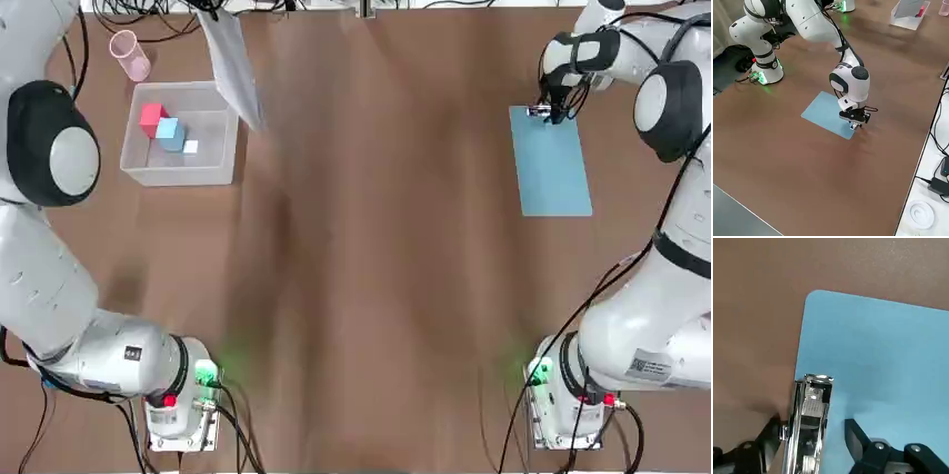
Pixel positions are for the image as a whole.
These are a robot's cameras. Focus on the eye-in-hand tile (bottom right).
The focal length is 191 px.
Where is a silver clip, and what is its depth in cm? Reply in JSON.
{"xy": [811, 407], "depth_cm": 14.1}
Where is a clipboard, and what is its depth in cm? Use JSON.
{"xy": [899, 365], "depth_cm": 14.5}
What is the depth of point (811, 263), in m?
0.14
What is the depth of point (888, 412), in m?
0.15
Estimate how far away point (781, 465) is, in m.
0.16
